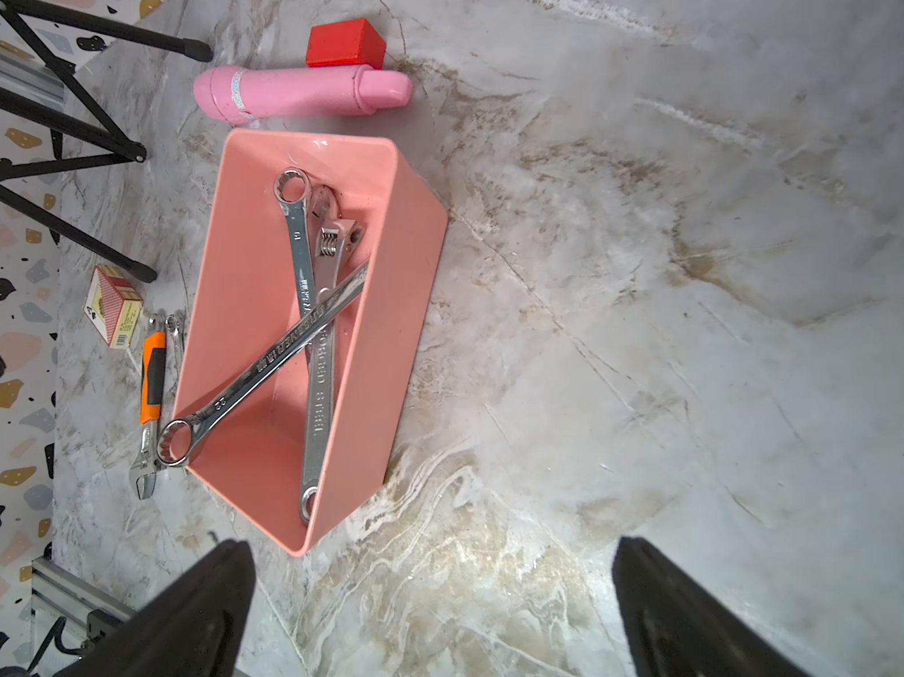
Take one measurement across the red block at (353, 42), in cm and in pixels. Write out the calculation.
Real span ≈ 6.3 cm
Endpoints: (308, 41), (385, 44)
Span in pixels = √((385 − 308)² + (44 − 41)²) = 77 px
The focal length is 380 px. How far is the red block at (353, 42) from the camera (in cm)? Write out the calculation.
Depth = focal length × real span ÷ span in pixels = 380 × 6.3 ÷ 77 = 31.1 cm
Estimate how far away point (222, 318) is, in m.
0.299
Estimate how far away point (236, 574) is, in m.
0.088
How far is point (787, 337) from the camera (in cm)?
19.1
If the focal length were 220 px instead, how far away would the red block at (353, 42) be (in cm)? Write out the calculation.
Depth = focal length × real span ÷ span in pixels = 220 × 6.3 ÷ 77 = 18.0 cm
